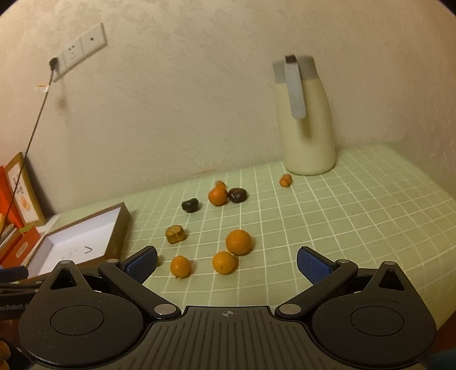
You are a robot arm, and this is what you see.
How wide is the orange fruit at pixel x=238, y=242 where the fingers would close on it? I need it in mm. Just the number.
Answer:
39
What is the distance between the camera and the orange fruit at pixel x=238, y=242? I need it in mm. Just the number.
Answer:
303
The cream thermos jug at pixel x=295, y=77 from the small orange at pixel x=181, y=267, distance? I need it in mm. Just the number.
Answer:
370
